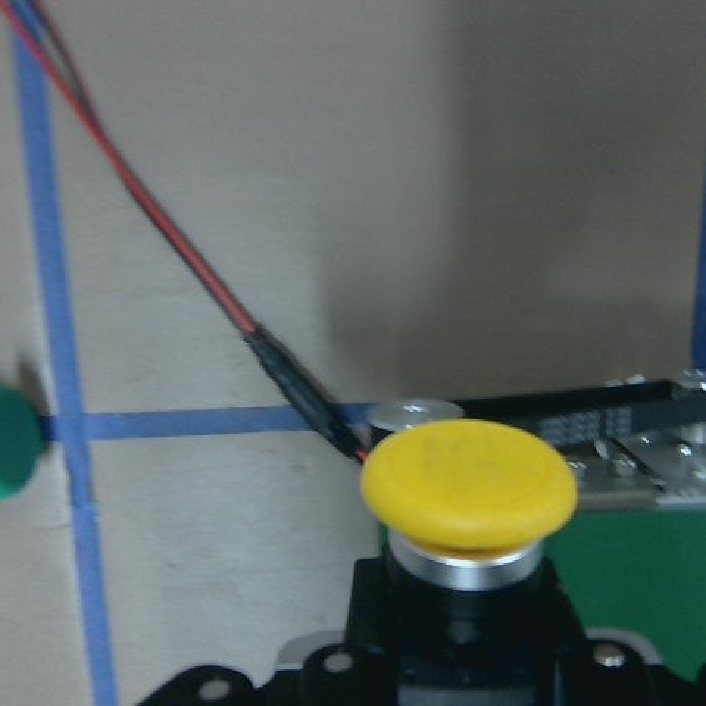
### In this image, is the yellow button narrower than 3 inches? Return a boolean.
true

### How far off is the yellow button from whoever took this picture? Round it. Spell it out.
five inches

